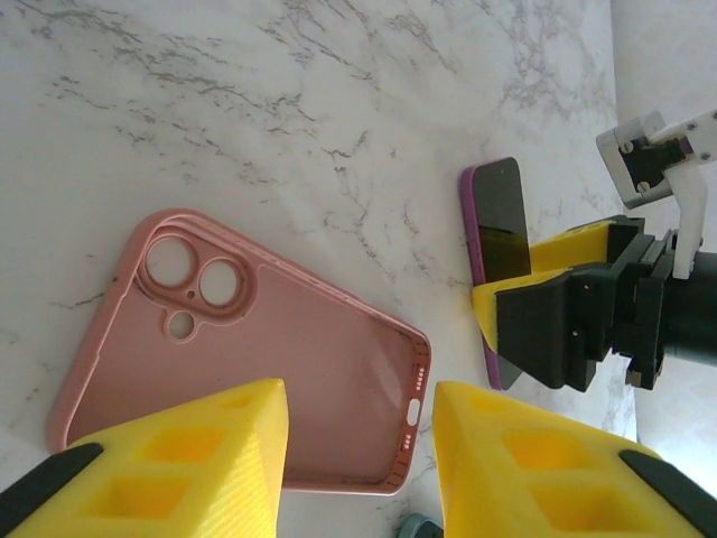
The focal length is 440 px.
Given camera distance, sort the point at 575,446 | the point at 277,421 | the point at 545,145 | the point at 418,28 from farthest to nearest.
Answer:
the point at 545,145 → the point at 418,28 → the point at 277,421 → the point at 575,446

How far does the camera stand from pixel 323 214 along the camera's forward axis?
17.9cm

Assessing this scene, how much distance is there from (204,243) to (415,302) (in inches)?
4.70

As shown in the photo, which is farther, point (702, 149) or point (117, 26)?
point (702, 149)

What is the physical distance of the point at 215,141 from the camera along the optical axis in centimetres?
14.4

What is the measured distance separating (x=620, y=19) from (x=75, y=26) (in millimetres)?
730

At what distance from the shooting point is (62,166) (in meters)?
0.111

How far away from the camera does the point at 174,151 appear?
133 mm

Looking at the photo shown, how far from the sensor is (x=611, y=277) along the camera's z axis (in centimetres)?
19.4

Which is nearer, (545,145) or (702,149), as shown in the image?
(702,149)

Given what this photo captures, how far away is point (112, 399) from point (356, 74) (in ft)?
0.524

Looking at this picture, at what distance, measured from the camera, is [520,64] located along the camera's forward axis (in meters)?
0.339

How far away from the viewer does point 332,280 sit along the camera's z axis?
0.182m

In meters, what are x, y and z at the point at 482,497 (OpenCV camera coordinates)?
(0.018, 0.032, 0.061)

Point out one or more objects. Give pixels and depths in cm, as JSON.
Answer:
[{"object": "pink phone case", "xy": [291, 370], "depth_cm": 16.3}]

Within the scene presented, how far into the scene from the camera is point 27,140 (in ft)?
0.347

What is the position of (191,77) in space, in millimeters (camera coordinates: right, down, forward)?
(-53, -60, 138)

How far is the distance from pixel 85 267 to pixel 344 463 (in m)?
0.125
